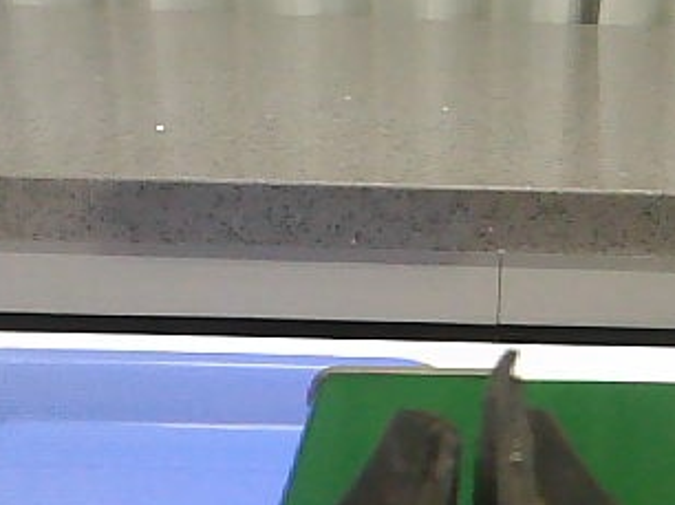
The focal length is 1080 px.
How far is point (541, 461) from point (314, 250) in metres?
0.533

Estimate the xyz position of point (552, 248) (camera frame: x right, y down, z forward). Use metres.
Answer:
(0.123, -0.002, 0.610)

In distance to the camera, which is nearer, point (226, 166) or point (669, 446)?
point (669, 446)

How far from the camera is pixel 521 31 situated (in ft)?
3.684

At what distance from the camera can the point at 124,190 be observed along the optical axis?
62.9cm

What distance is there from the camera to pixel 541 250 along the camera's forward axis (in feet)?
2.006

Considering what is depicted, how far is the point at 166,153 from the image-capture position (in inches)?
26.72

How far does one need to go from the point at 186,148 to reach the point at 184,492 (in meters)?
0.258

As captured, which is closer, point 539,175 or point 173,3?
point 539,175

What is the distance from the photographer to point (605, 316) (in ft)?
2.043

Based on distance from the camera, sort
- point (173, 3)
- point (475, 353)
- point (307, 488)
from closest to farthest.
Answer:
point (307, 488)
point (475, 353)
point (173, 3)

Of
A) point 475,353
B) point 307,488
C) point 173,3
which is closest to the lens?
point 307,488

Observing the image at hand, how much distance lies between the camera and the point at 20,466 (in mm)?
520

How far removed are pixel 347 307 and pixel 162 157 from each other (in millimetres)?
144

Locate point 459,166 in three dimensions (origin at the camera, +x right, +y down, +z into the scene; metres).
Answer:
(0.073, -0.052, 0.644)

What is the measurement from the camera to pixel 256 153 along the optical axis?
678mm

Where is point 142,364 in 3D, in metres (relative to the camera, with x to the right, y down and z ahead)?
(-0.094, 0.055, 0.546)

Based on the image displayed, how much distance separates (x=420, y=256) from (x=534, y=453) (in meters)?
0.524

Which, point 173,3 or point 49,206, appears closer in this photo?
point 49,206

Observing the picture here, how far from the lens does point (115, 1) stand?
1238 mm

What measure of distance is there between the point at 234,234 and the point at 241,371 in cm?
11.6

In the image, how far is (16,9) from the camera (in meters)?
1.219

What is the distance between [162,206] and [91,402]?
0.421ft
